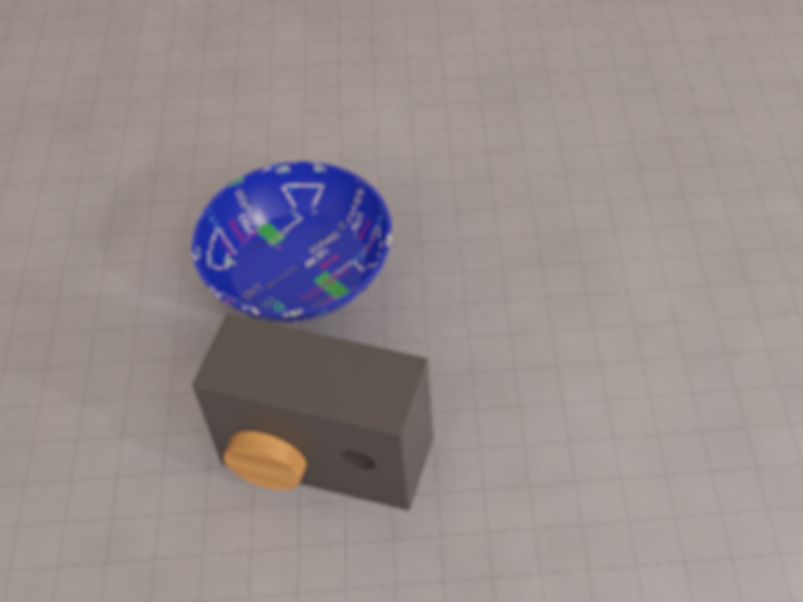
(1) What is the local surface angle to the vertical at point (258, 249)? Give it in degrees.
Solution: 90
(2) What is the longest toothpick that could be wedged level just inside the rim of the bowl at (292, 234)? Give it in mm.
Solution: 79
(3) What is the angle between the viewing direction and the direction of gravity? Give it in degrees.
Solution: 36
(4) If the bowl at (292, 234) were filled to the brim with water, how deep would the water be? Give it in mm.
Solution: 20
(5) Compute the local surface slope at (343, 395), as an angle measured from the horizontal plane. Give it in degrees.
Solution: 0
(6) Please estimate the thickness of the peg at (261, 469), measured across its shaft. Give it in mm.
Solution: 29
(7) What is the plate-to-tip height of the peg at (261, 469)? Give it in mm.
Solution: 7
